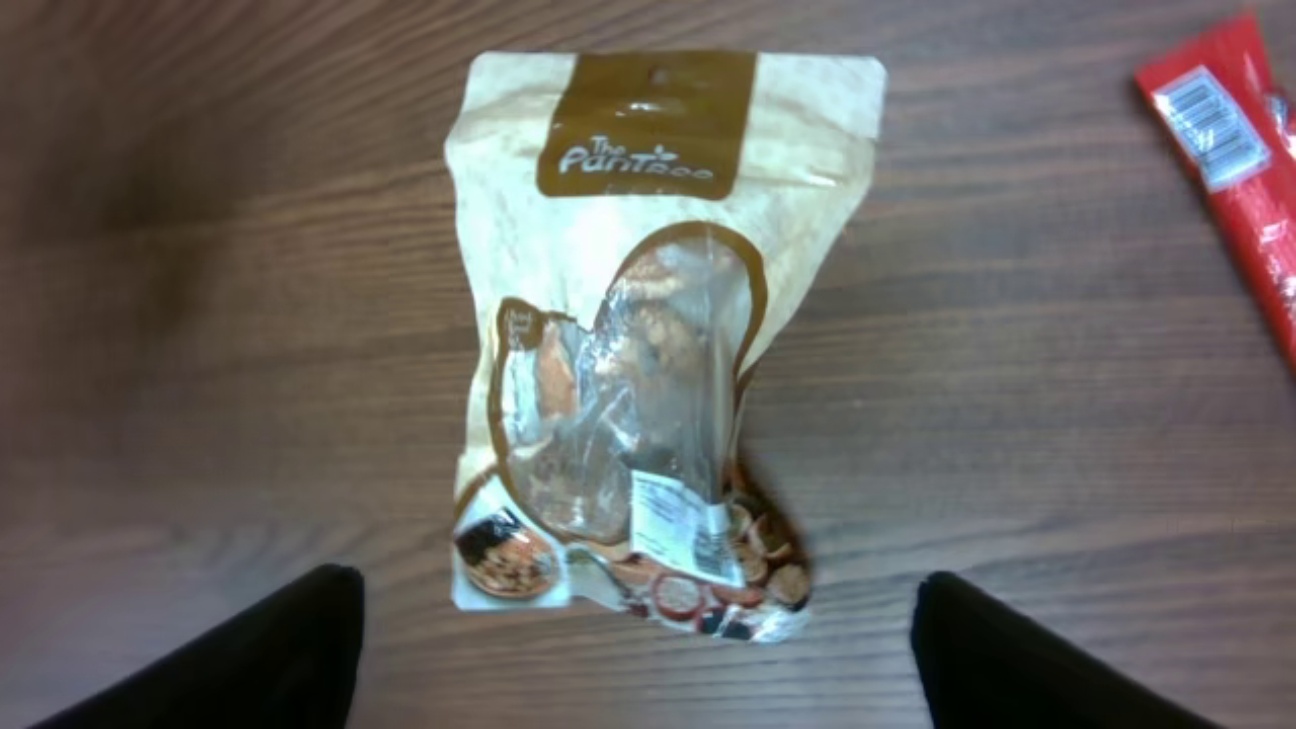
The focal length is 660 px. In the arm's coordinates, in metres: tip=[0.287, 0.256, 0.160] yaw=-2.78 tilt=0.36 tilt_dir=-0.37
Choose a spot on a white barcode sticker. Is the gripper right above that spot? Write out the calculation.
White barcode sticker: at (689, 525)
Going straight down, the gripper lands at: (760, 373)
Gap right in the image ≈ -0.019 m
Gap up in the image ≈ -0.050 m
Image right, in the arm's axes = (cos(yaw), sin(yaw)) = (cos(-2.78), sin(-2.78)) = (-0.935, -0.354)
Image up, in the arm's axes = (-sin(yaw), cos(yaw)) = (0.354, -0.935)
Move = gap right · image right + gap up · image up = -0.019 · (-0.935, -0.354) + (-0.050) · (0.354, -0.935) = (0.000, 0.053) m
New position = tip + move = (0.287, 0.256) + (0.000, 0.053) = (0.287, 0.309) m
Length of the move = √(0.000² + 0.053²) = 0.053 m
Lined up (within 0.02 m)? 0.053 ≥ 0.02, so no
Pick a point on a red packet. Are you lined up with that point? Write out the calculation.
Red packet: at (1236, 142)
Going straight down, the gripper lands at: (760, 373)
Gap right in the image ≈ 0.136 m
Gap up in the image ≈ 0.081 m
Image right, in the arm's axes = (cos(yaw), sin(yaw)) = (cos(-2.78), sin(-2.78)) = (-0.935, -0.354)
Image up, in the arm's axes = (-sin(yaw), cos(yaw)) = (0.354, -0.935)
Move = gap right · image right + gap up · image up = 0.136 · (-0.935, -0.354) + 0.081 · (0.354, -0.935) = (-0.098, -0.124) m
New position = tip + move = (0.287, 0.256) + (-0.098, -0.124) = (0.189, 0.132) m
Length of the move = √((-0.098)² + (-0.124)²) = 0.158 m
Lined up (within 0.02 m)? 0.158 ≥ 0.02, so no
